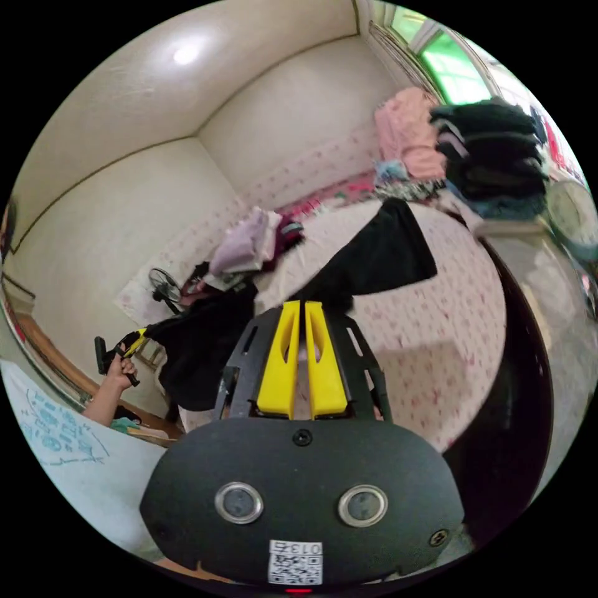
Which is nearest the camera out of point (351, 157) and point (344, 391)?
Closer: point (344, 391)
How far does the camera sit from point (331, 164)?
Its depth is about 2.21m.
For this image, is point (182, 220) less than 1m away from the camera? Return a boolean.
False
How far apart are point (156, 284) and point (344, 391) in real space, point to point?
About 2.13m, straight-line.
